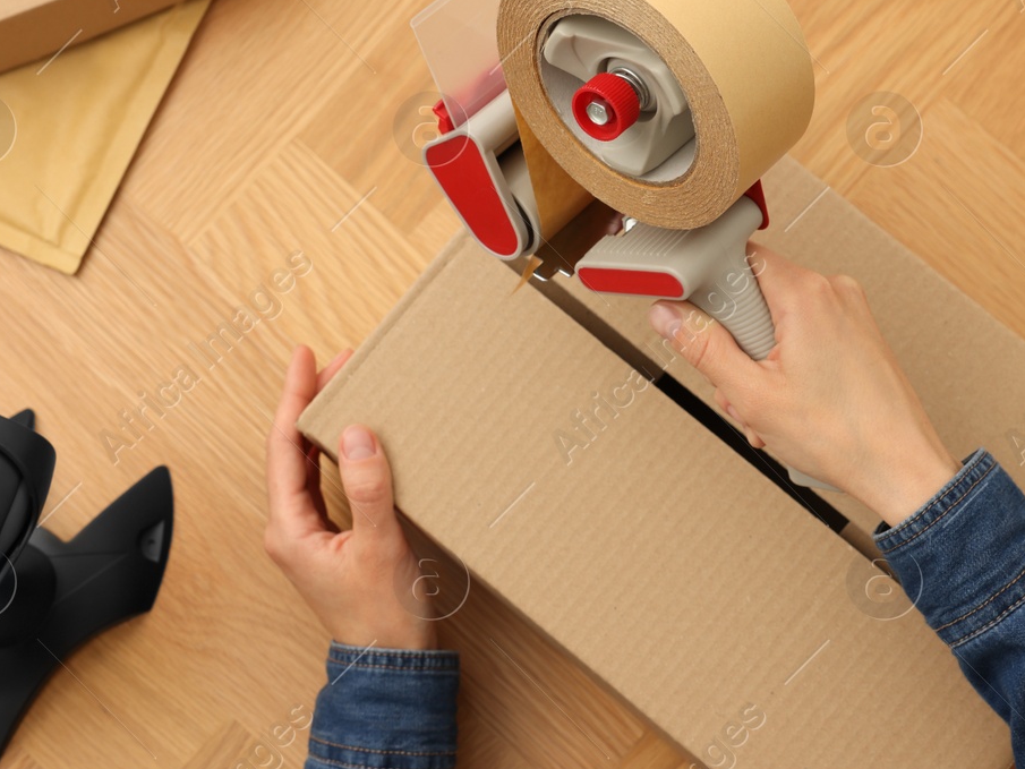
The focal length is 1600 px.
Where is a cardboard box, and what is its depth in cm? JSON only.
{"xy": [736, 544], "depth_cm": 74.7}
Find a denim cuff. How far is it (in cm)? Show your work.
Position in the image: (972, 552)
Opposite edges: (925, 618), (1016, 485)
Size in the image = √((1016 - 925)² + (618 - 485)²) = 161 px
Real size ≈ 7.1 cm
Distance = focal length × real size / size in the image = 1600 × 7.1 / 161 = 70.6 cm
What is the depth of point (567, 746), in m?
0.873
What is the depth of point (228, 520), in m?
0.896
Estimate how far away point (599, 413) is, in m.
0.755
